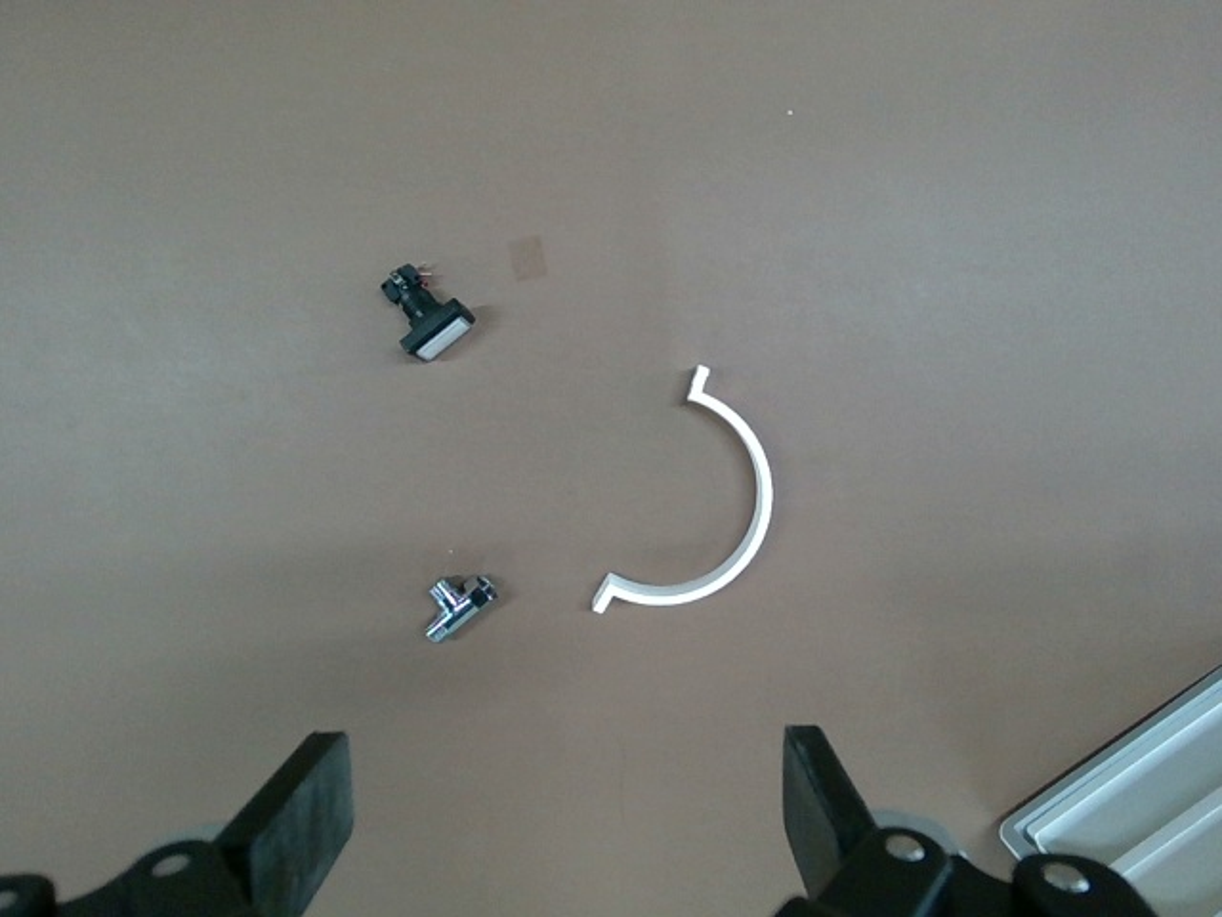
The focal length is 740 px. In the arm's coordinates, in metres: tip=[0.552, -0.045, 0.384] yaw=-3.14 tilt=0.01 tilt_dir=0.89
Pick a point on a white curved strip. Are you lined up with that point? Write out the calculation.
White curved strip: at (617, 587)
Where the gripper would land: (608, 498)
Gap right in the image ≈ 0.006 m
Gap up in the image ≈ -0.062 m
Image right, in the arm's axes = (cos(yaw), sin(yaw)) = (cos(-3.14), sin(-3.14)) = (-1.000, -0.002)
Image up, in the arm's axes = (-sin(yaw), cos(yaw)) = (0.002, -1.000)
Move = gap right × image right + gap up × image up = 0.006 × (-1.000, -0.002) + (-0.062) × (0.002, -1.000) = (-0.006, 0.062) m
New position = tip + move = (0.552, -0.045) + (-0.006, 0.062) = (0.546, 0.017) m
Length of the move = √((-0.006)² + 0.062²) = 0.062 m
Lined up (within 0.02 m)? 0.062 ≥ 0.02, so no
